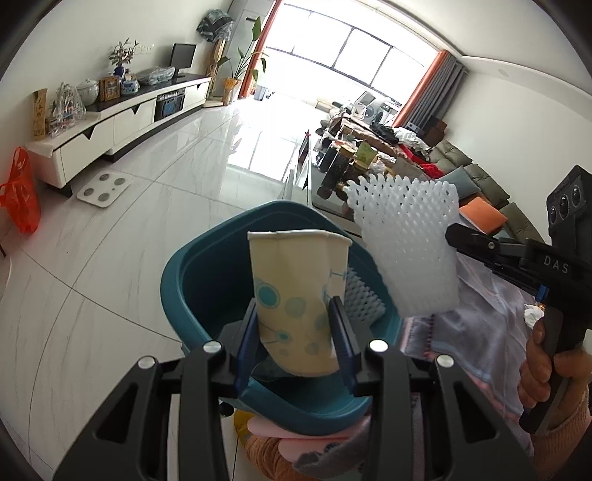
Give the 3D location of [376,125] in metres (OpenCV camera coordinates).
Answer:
(0.996, -1.524, 2.468)

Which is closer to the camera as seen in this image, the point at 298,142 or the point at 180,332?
the point at 180,332

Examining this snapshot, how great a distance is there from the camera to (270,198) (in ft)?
4.622

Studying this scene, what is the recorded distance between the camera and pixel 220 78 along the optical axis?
2.177m

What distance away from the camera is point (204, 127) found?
1.785 m

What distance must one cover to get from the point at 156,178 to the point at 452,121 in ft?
12.286

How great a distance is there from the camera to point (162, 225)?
93.9 cm

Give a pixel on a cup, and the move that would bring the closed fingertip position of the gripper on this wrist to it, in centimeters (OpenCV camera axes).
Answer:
(298, 292), offset (0.0, -1.5, -3.3)

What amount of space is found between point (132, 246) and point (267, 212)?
88.0cm

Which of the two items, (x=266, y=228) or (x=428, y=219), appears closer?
(x=428, y=219)

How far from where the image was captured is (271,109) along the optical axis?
2883 mm

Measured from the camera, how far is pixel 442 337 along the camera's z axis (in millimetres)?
126

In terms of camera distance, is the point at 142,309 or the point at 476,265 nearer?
the point at 476,265

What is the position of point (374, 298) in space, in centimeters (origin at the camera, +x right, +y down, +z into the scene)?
(8.3, 5.7, 23.2)

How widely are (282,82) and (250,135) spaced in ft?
8.510

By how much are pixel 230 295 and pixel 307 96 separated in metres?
4.547

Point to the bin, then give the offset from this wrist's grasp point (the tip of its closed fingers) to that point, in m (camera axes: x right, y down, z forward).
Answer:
(192, 281), offset (-0.089, -0.005, 0.049)

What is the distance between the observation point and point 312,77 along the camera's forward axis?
3521mm

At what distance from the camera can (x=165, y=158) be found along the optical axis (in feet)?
4.221
